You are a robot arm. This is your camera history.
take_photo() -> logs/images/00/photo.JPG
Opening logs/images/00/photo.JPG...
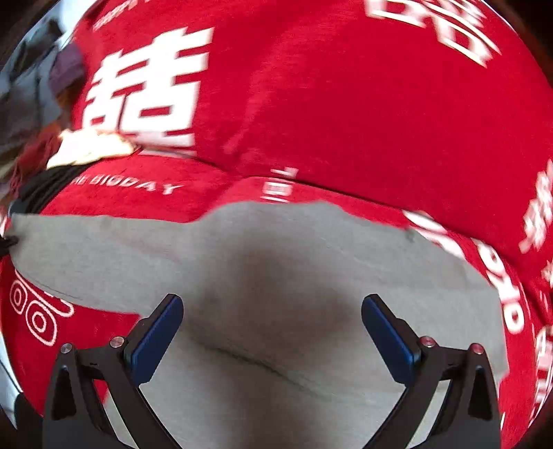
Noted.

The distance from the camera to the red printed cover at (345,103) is 218 mm.
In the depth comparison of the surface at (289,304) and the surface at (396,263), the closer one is the surface at (289,304).
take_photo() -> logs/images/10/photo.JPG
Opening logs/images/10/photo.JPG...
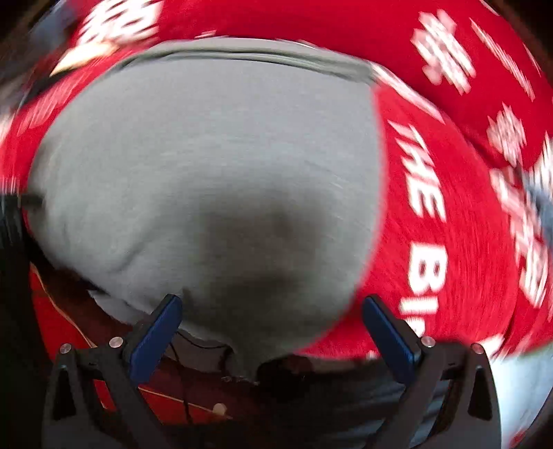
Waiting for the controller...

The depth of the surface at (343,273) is 112 mm.
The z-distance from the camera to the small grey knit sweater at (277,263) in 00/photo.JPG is 205 mm.
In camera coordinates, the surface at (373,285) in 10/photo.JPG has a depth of 114 mm.
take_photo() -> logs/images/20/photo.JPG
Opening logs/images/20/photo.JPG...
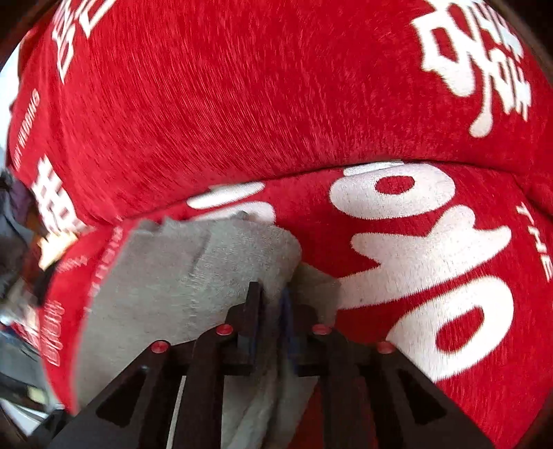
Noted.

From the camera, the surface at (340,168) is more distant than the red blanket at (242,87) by 63 mm.
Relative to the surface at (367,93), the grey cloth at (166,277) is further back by 46 mm.
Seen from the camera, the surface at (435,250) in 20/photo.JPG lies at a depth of 123 mm.
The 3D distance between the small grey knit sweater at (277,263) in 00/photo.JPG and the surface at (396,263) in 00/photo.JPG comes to 139 mm.
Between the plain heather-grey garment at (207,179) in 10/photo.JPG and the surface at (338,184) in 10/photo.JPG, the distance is 78 mm.
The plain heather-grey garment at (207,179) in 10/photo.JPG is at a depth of 118 mm.
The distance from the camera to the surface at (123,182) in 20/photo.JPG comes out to 232 mm.
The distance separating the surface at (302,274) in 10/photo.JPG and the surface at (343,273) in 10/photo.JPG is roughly 23 mm.
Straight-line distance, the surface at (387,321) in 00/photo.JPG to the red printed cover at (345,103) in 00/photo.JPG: 250 mm.
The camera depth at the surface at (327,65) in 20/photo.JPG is 107 mm.
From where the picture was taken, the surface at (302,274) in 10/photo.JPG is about 110 mm away.
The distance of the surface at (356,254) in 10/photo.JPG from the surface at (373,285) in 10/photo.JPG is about 22 mm.
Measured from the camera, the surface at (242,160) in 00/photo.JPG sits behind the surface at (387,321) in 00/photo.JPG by 254 mm.
